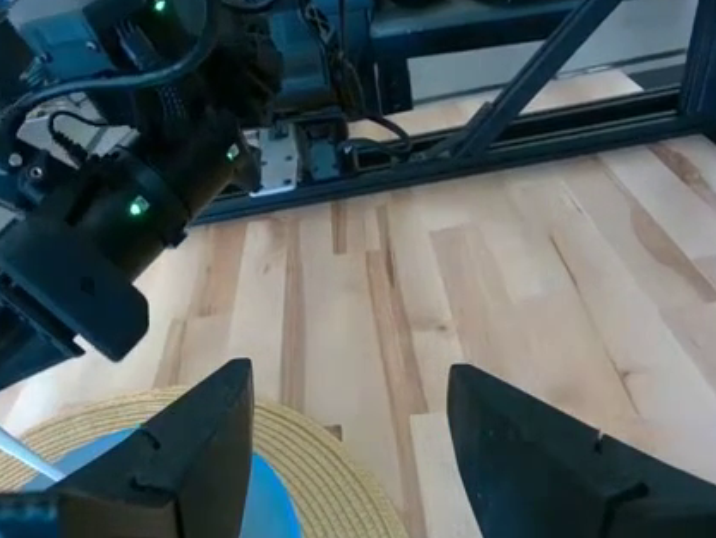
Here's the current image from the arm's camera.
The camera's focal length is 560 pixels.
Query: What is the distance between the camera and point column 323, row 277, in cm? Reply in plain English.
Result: Roughly 47.4 cm.
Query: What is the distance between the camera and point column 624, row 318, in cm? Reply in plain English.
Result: Roughly 39.1 cm.
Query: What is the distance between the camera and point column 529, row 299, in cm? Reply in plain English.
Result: Roughly 41.8 cm.
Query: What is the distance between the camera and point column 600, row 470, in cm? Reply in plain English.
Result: Roughly 6.8 cm.
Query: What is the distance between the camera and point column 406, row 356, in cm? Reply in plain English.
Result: Roughly 39.2 cm.
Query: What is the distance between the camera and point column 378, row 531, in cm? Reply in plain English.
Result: Roughly 29.4 cm.
